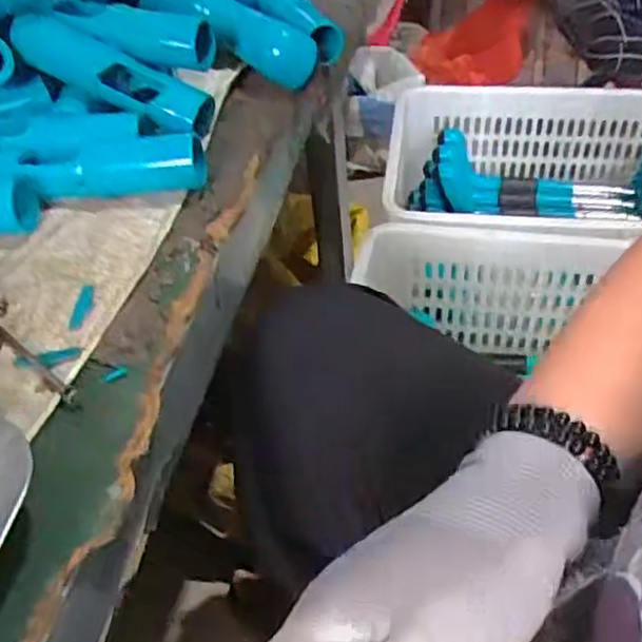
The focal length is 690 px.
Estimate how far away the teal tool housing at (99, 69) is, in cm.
41.2
